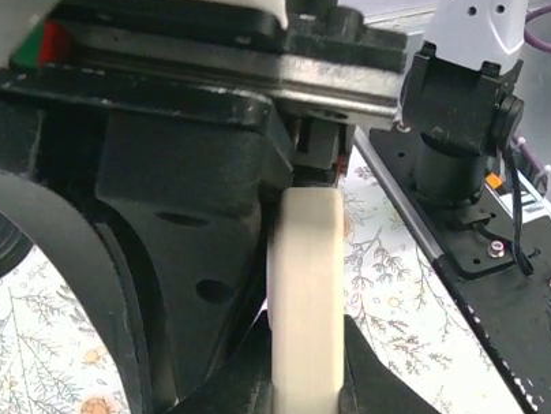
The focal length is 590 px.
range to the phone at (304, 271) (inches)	4
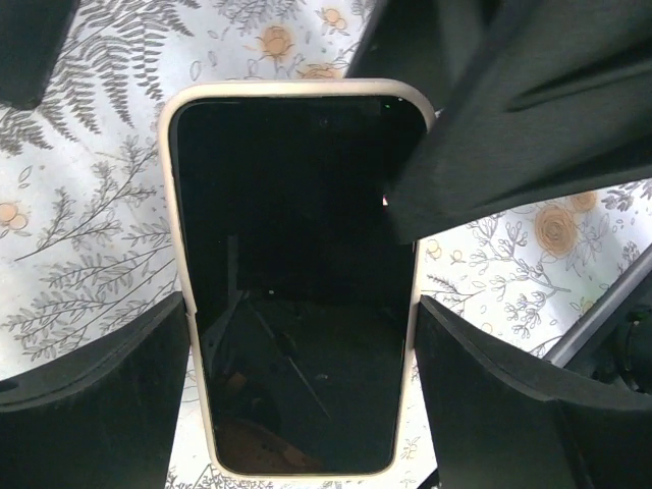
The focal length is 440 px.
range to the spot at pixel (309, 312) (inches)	5
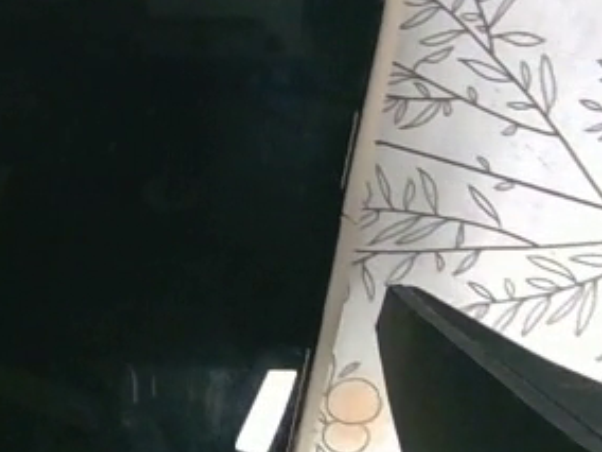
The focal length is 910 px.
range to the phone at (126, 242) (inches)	6
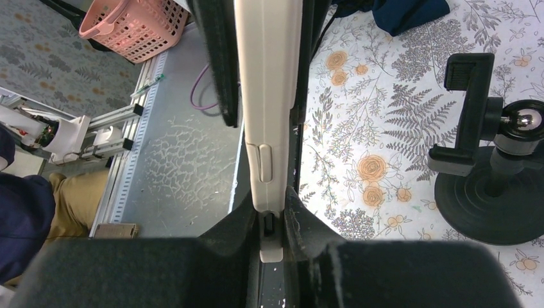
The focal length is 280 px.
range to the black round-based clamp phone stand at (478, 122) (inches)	6
